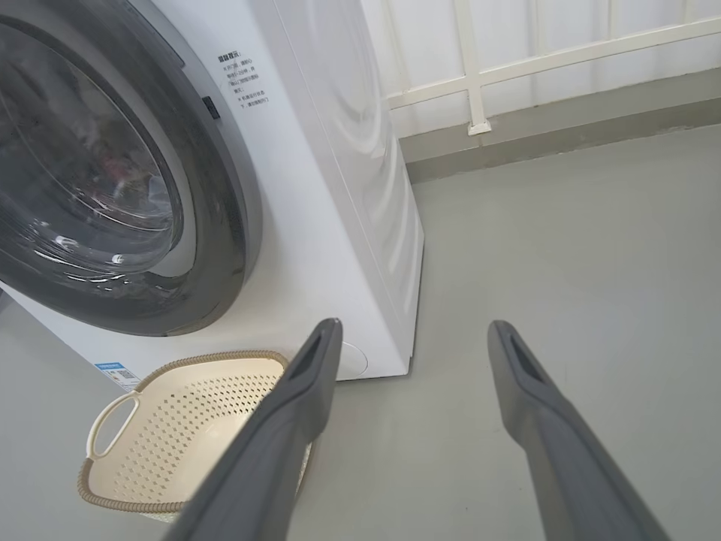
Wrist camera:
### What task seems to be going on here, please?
It looks like a laundry task, with the gripper held near a washing machine and a basket.

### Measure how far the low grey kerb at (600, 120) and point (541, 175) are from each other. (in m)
0.230 m

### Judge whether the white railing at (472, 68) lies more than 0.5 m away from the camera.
yes

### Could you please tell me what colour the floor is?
Grey

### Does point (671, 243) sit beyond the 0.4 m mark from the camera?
yes

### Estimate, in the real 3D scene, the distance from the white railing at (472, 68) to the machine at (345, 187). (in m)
0.823 m

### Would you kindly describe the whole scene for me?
A white front-loading washing machine with a dark round door stands on a smooth floor, with a cream basket in front of it. A pale railing runs along a low kerb in the background. Two grey gripper fingers reach in from the bottom of the view.

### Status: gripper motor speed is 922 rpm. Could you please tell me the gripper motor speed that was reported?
The reported gripper motor speed is 922 rpm.

